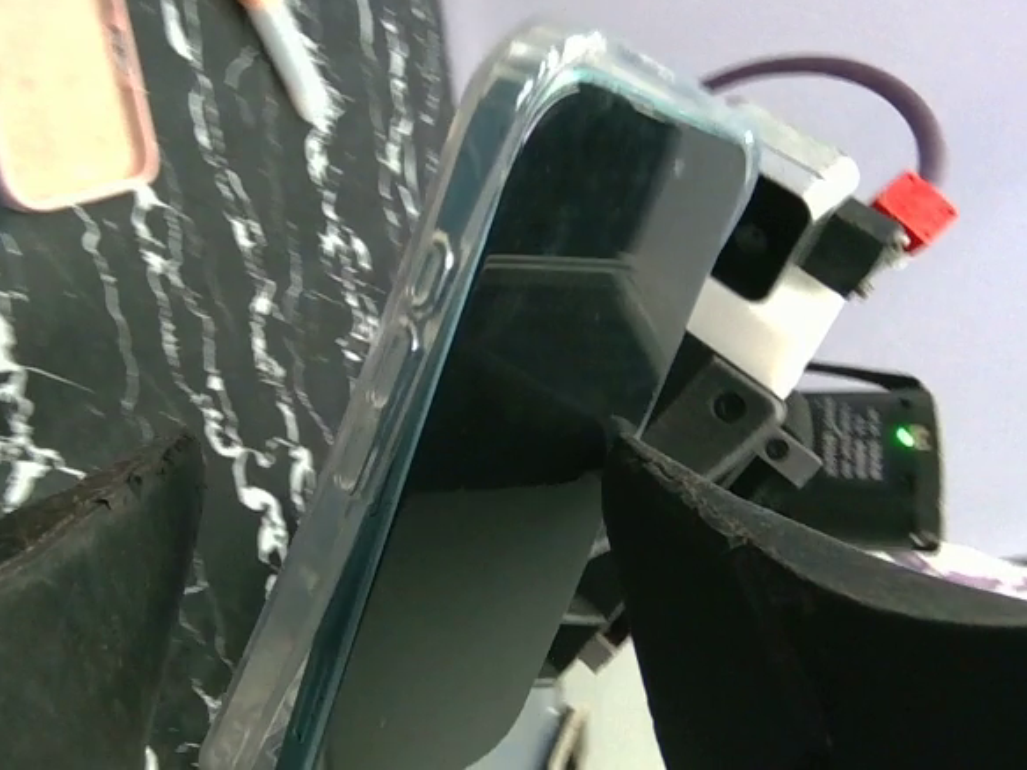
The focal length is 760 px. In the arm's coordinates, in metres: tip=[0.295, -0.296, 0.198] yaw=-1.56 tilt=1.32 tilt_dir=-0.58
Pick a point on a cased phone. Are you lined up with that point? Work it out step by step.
Cased phone: at (598, 167)
Spot straight below the gripper: (399, 445)
Gap right in the image: about -0.031 m (as if seen from straight overhead; perspective puts the point's pixel right of the landing spot)
Gap up in the image: about 0.041 m
Image right, in the arm's axes = (cos(yaw), sin(yaw)) = (cos(-1.56), sin(-1.56)) = (0.011, -1.000)
Image up, in the arm's axes = (-sin(yaw), cos(yaw)) = (1.000, 0.011)
Move = gap right * image right + gap up * image up = -0.031 * (0.011, -1.000) + 0.041 * (1.000, 0.011) = (0.041, 0.031) m
Goal = tip + move = (0.295, -0.296) + (0.041, 0.031) = (0.336, -0.265) m
Length of the move = sqrt(0.041^2 + 0.031^2) = 0.051 m
Lined up (within 0.02 m)? 0.051 >= 0.02, so no
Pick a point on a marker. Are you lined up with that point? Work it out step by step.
Marker: at (284, 30)
Spot straight below the gripper: (399, 445)
Gap right in the image: about 0.194 m (as if seen from straight overhead; perspective puts the point's pixel left of the landing spot)
Gap up in the image: about 0.205 m
Image right, in the arm's axes = (cos(yaw), sin(yaw)) = (cos(-1.56), sin(-1.56)) = (0.011, -1.000)
Image up, in the arm's axes = (-sin(yaw), cos(yaw)) = (1.000, 0.011)
Move = gap right * image right + gap up * image up = 0.194 * (0.011, -1.000) + 0.205 * (1.000, 0.011) = (0.207, -0.192) m
Goal = tip + move = (0.295, -0.296) + (0.207, -0.192) = (0.502, -0.488) m
Length of the move = sqrt(0.207^2 + (-0.192)^2) = 0.282 m
Lined up (within 0.02 m)? 0.282 >= 0.02, so no
